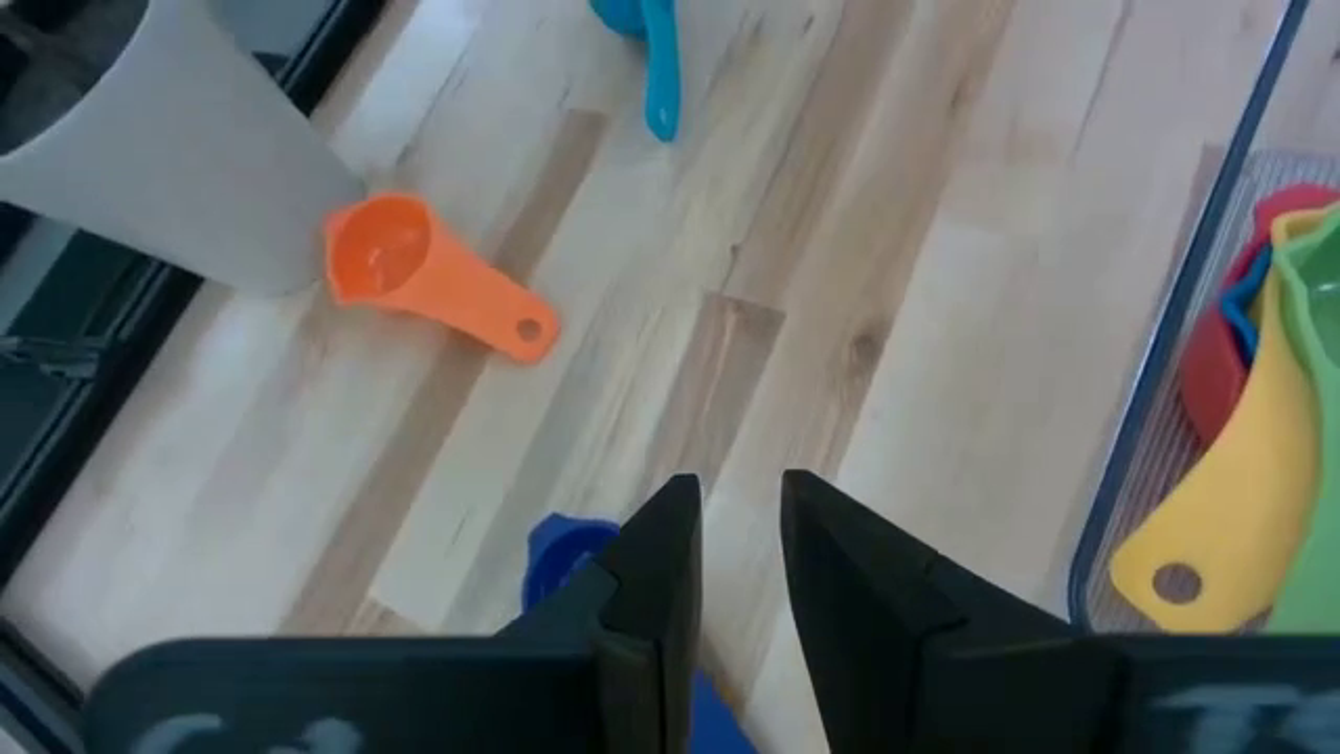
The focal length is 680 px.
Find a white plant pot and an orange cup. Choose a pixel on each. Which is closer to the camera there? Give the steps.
White plant pot: at (183, 164), depth ~ 30.3 cm
Orange cup: at (403, 269), depth ~ 36.2 cm
Comparison: 30.3 < 36.2
Closer to the camera: white plant pot
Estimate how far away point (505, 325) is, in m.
0.322
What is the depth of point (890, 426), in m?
0.262
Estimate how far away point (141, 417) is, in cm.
39.5
